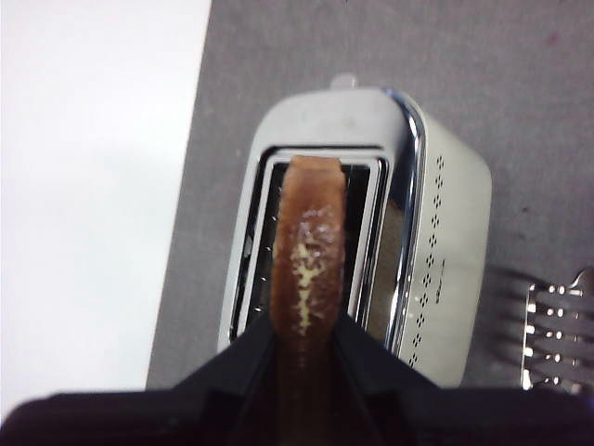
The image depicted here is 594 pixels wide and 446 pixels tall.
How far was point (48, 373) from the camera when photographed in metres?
0.598

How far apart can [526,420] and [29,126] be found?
0.647m

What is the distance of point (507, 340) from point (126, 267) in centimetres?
54.3

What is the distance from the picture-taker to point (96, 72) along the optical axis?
601 millimetres

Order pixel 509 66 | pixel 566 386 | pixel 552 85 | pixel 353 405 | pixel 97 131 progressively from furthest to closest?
pixel 97 131 > pixel 509 66 > pixel 552 85 > pixel 566 386 > pixel 353 405

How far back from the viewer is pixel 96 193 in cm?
61.9

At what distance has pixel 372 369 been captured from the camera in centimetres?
8.6

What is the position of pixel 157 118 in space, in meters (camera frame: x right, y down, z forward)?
(-0.234, -0.167, 0.674)

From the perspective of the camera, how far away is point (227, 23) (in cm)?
68.9

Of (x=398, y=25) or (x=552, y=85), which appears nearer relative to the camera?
(x=552, y=85)

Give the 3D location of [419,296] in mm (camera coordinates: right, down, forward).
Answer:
(77, 48, 279)

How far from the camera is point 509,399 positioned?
5.6 centimetres

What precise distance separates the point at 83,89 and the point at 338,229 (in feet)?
2.024

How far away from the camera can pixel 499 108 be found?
1.341 feet

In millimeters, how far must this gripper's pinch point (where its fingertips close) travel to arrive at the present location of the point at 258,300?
222

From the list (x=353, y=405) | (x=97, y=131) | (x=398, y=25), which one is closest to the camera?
(x=353, y=405)

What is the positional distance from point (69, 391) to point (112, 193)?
0.302 meters

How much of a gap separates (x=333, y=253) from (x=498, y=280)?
0.348 m

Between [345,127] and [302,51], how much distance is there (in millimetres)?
327

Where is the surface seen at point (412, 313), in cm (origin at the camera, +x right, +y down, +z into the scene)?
(7.0, 5.8, 27.3)

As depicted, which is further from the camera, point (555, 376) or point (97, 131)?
point (97, 131)

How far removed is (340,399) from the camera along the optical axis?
0.097m

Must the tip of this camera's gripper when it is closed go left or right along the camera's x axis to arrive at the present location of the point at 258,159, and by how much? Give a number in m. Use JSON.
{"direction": "left", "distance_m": 0.038}

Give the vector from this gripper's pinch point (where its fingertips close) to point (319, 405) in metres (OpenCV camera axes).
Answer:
(0.004, 0.017, -0.031)

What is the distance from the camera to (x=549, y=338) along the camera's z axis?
361mm

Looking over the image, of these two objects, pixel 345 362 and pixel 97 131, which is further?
pixel 97 131

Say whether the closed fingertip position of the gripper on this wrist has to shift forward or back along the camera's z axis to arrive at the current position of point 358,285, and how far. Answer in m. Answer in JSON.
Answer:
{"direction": "forward", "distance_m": 0.143}
